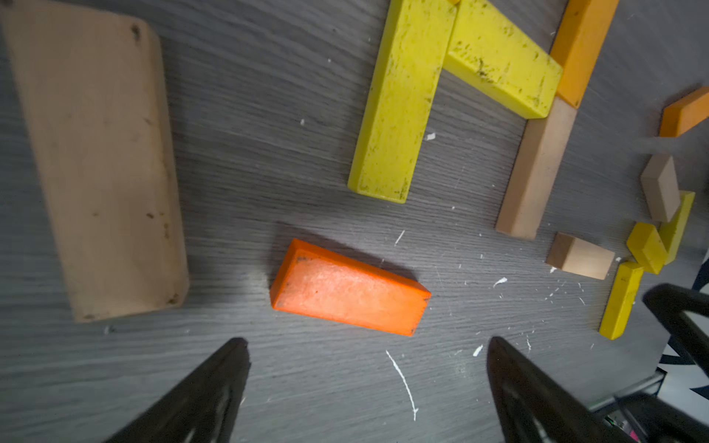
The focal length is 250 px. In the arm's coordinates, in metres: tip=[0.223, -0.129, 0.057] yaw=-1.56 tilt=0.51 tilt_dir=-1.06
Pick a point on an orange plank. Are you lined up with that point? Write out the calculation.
Orange plank: at (348, 287)
Spot straight below the gripper: (333, 309)
Error right in the image ~ 0.008 m
Error up in the image ~ 0.010 m
Image right, in the arm's axes = (cos(yaw), sin(yaw)) = (cos(-1.56), sin(-1.56)) = (0.011, -1.000)
Image up, in the arm's axes = (-sin(yaw), cos(yaw)) = (1.000, 0.011)
Move = error right * image right + error up * image up = 0.008 * (0.011, -1.000) + 0.010 * (1.000, 0.011) = (0.010, -0.008) m
New position = tip + move = (0.223, -0.129) + (0.010, -0.008) = (0.233, -0.137) m
Length of the move = sqrt(0.010**2 + (-0.008)**2) = 0.013 m
Lined up (within 0.02 m)? 0.013 < 0.02, so yes
